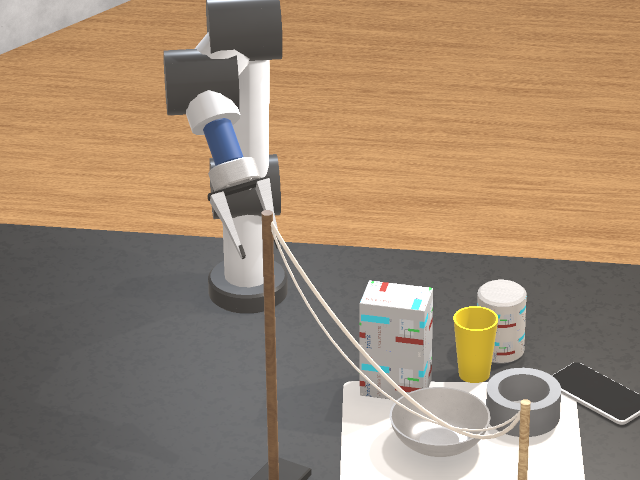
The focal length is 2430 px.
* **line length the box @ (396, 337) to the bowl @ (447, 409):** 0.13 meters
* **the box @ (396, 337) depth:** 3.57 meters
* **the spot at (280, 62) camera range:** 6.04 meters
* **the spot at (521, 329) distance from lens:** 3.70 meters
* **the can @ (508, 317) depth estimate:** 3.67 meters
